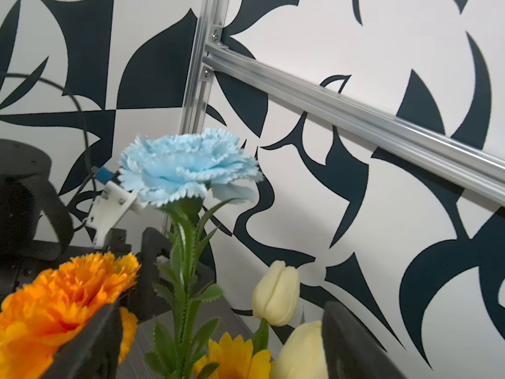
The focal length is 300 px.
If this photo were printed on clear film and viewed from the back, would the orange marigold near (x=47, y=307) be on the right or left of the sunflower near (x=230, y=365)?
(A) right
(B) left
A
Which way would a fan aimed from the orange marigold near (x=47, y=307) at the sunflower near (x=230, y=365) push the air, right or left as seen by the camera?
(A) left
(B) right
B
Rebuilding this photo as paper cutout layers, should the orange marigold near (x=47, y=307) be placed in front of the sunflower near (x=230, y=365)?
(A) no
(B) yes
B
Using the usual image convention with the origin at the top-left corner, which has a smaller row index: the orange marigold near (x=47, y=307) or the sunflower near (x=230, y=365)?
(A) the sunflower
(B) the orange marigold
B
